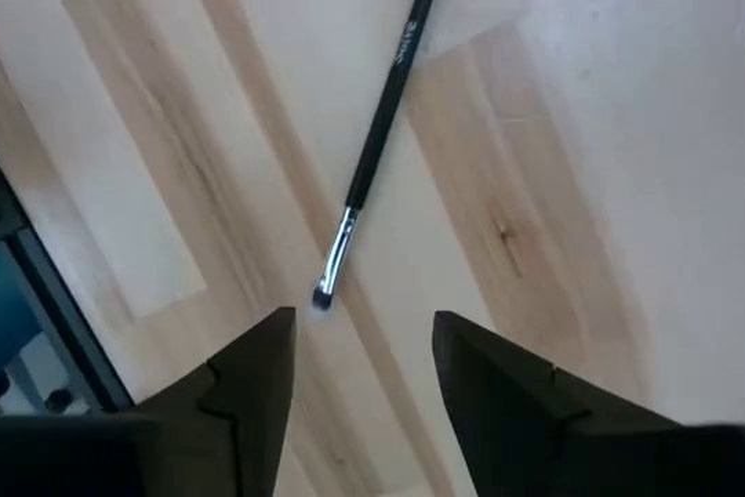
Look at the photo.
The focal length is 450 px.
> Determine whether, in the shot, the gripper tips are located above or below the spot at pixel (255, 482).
above
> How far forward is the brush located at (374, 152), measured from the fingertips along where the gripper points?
4.6cm
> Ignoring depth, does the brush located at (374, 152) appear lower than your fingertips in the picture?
no
